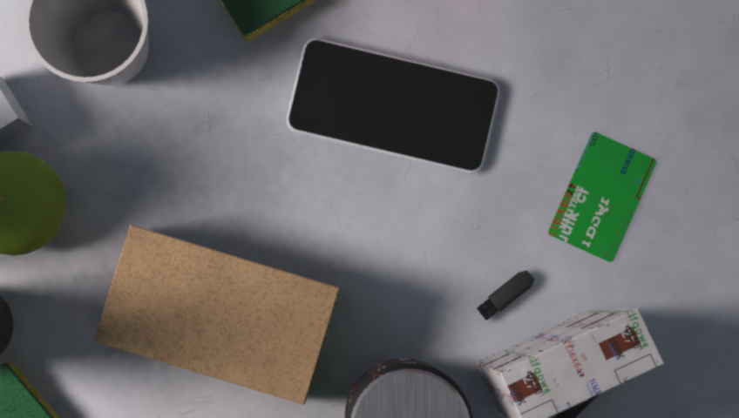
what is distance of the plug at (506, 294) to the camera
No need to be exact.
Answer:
113 centimetres
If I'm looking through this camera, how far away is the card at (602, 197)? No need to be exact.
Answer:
114 centimetres
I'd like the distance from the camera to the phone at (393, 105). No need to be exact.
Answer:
114 centimetres
